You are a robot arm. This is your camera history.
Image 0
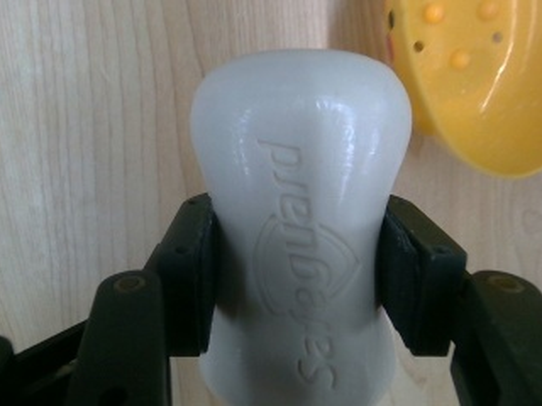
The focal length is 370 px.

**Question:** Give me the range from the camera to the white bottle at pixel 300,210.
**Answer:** Its depth is about 8.0 cm.

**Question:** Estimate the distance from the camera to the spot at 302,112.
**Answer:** It's roughly 7.6 cm from the lens.

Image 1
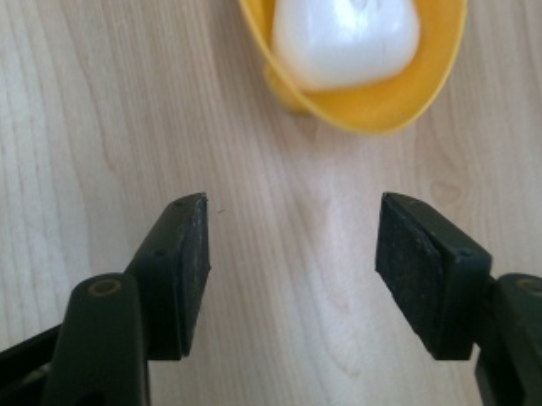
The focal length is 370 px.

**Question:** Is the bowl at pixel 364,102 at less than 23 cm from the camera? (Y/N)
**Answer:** Y

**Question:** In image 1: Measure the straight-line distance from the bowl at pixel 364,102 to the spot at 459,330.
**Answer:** 8.3 cm

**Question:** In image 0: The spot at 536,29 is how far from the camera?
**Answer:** Around 15.5 cm.

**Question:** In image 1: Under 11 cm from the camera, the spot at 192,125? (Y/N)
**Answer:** N

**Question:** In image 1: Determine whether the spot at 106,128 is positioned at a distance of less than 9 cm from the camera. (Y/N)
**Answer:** N

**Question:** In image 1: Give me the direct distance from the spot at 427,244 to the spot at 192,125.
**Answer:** I get 12.4 cm.

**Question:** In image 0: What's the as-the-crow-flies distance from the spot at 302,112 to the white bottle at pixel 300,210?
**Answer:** Around 2.1 cm, point to point.

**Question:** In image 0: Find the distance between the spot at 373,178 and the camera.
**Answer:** About 8.2 cm.

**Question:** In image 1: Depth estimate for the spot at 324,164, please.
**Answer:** It's roughly 17.3 cm from the lens.

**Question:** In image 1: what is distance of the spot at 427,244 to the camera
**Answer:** I'd say 7.7 cm.

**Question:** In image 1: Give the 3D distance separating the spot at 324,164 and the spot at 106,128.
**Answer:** About 10.3 cm apart.

